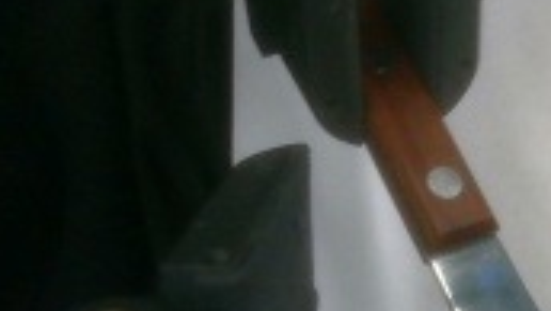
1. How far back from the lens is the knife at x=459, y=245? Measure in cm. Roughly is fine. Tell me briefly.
Somewhere near 11cm.
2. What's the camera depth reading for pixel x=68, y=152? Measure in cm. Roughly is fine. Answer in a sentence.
I'd say 19cm.
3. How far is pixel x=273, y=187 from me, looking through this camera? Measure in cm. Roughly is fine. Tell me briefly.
9cm.
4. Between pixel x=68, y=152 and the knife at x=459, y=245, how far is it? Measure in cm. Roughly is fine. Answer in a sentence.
That's roughly 12cm.
